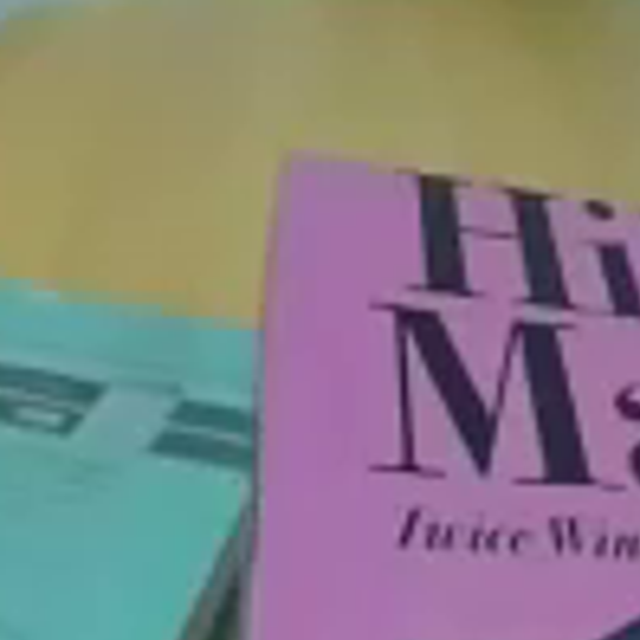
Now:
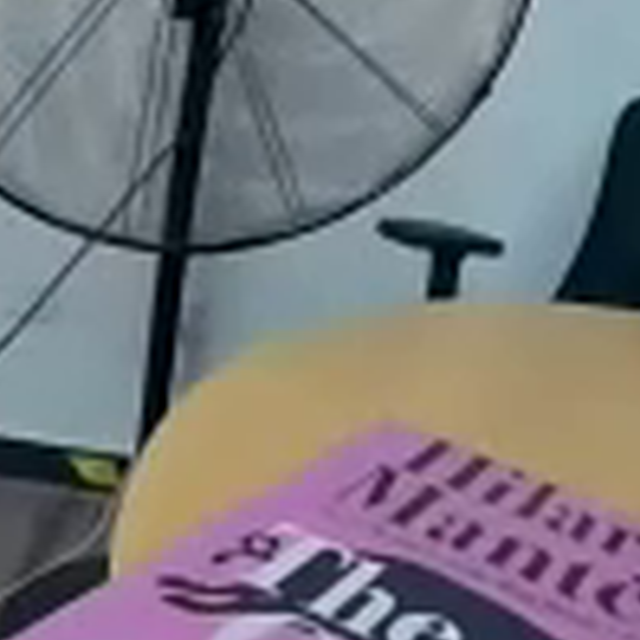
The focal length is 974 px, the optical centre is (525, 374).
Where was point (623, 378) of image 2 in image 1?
[299, 44]
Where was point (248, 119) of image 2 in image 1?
out of view
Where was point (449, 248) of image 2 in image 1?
out of view
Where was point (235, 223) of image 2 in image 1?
out of view
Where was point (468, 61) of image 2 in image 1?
out of view
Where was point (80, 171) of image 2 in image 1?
out of view
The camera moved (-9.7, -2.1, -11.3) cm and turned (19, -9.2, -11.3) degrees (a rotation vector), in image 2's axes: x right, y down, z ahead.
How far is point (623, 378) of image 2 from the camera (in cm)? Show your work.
In image 1: (299, 44)
Lens distortion: too large to triangulate
Estimated depth ~ 76.7 cm
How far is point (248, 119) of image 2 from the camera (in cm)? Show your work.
In image 1: out of view, so can't triangulate
Estimated depth ~ 106.5 cm
